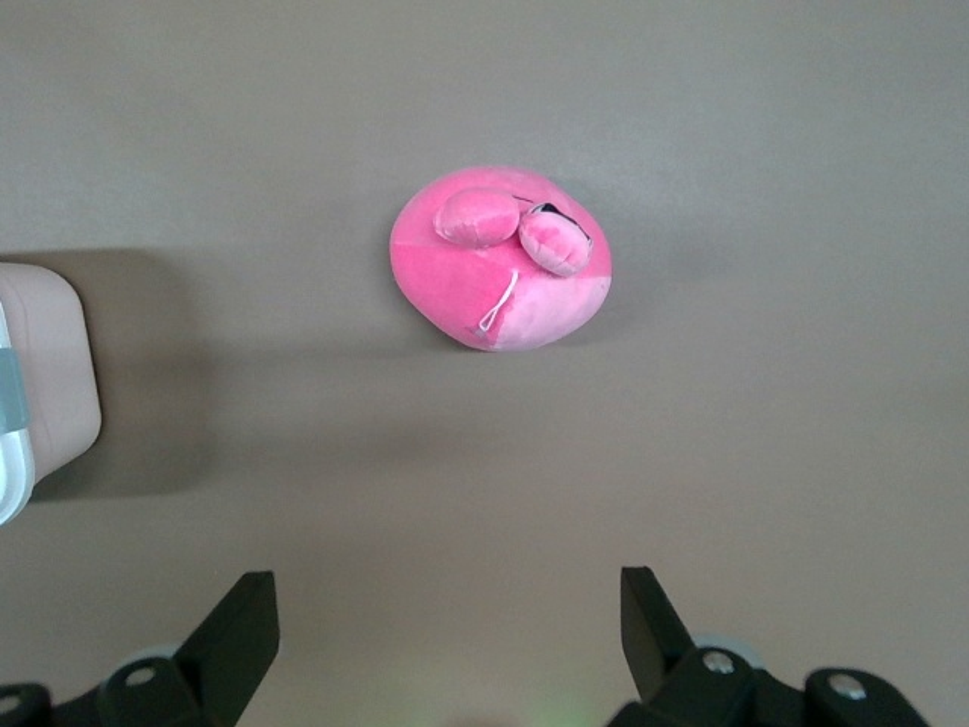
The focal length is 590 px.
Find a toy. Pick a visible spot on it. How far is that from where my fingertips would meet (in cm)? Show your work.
Where the fingertips would meet: pixel (449, 579), depth: about 16.4 cm
Toy: pixel (500, 261), depth: about 42.1 cm
Ahead = object depth - fingertip depth = 42.1 - 16.4 = 25.7 cm
Right of the fingertips: about 2.0 cm
Down from the fingertips: about -13.5 cm
Straight-line distance = sqrt(ahead^2 + right^2 + down^2) = sqrt(25.7^2 + 2.0^2 + (-13.5)^2) = 29.1 cm
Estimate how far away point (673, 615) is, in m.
0.125
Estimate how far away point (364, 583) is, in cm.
63.6
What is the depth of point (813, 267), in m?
0.568
